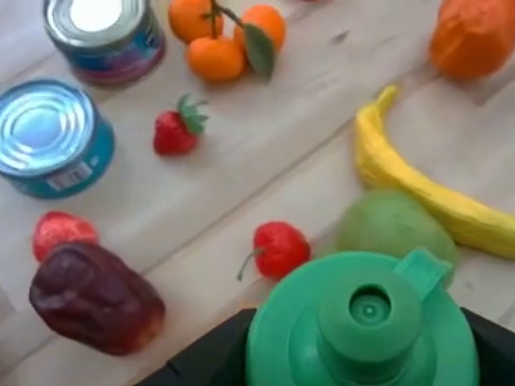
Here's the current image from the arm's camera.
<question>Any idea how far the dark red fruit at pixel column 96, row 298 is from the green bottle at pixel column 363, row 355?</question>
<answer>229 mm</answer>
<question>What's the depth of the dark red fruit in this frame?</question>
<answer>254 mm</answer>
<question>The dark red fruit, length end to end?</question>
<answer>79 mm</answer>
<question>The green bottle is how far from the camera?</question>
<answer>70 mm</answer>
